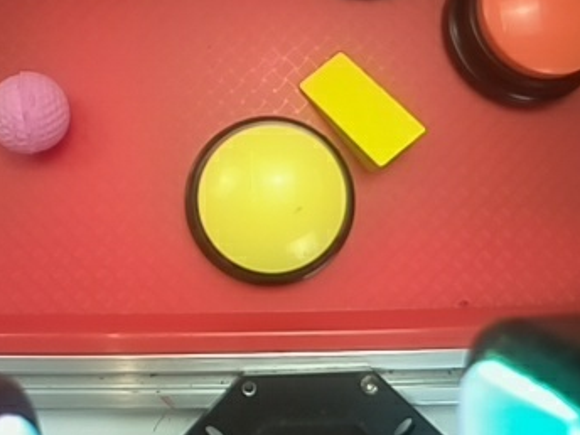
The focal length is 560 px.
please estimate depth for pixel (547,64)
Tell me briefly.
29.9 centimetres, roughly.

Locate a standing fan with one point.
I can't spot any standing fan.

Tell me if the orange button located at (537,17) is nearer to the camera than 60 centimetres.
yep

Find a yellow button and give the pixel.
(272,199)

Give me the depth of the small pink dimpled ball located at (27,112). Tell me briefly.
It's 27.8 centimetres away.

